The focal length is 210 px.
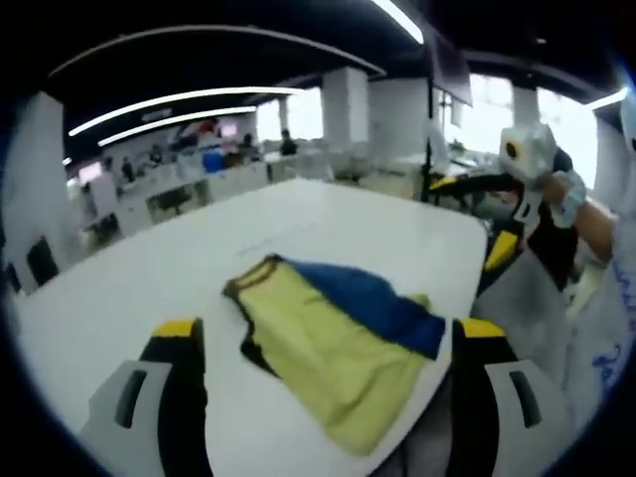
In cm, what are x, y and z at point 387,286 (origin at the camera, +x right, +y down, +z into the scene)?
(12.2, 10.6, 40.5)

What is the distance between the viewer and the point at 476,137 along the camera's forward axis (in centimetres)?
291.6

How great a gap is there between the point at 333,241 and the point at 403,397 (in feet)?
1.514

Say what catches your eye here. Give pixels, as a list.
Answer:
- white table (139, 289)

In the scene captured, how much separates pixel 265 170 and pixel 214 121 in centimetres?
399.0

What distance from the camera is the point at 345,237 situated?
0.640 m

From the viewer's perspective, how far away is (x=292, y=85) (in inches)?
182.52

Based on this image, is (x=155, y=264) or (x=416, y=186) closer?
(x=155, y=264)

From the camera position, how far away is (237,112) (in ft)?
16.469

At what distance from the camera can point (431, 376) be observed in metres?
0.235

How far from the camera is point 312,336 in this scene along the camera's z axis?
321 mm

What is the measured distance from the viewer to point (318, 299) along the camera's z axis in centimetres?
40.2

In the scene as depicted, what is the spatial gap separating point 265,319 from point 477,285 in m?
0.464

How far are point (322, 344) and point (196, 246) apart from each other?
0.541 m

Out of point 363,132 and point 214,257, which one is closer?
point 214,257

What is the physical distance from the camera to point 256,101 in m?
5.054

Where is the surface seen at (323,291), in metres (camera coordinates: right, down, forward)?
(-0.006, 0.115, 0.411)

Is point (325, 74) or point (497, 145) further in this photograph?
point (325, 74)
